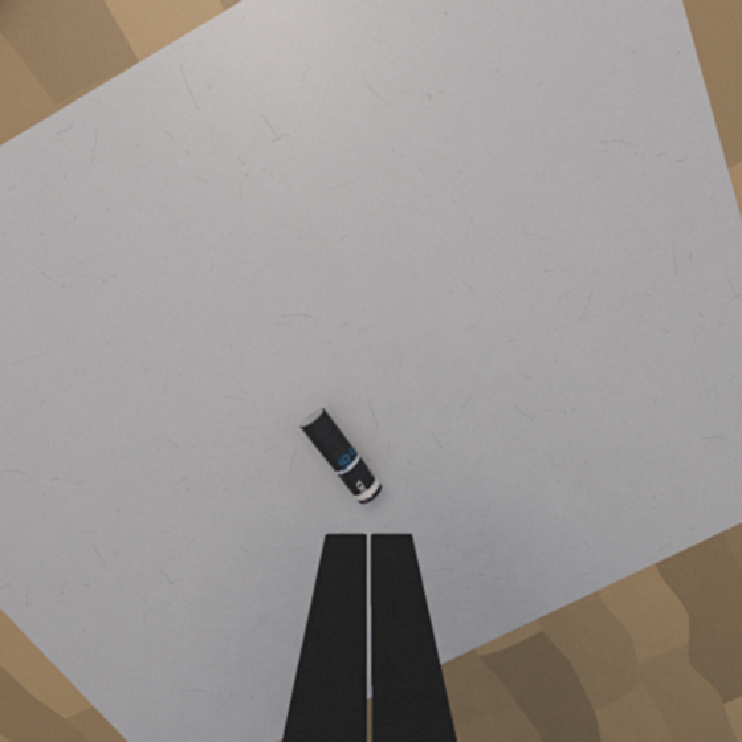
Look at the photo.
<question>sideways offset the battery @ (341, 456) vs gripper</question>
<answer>Maybe 0.5 inches left.</answer>
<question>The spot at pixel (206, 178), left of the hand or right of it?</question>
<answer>Left, that's it.</answer>
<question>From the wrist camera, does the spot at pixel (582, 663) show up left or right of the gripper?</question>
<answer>Looks like right.</answer>
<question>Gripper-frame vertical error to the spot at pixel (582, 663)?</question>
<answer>Go 7.1 inches down.</answer>
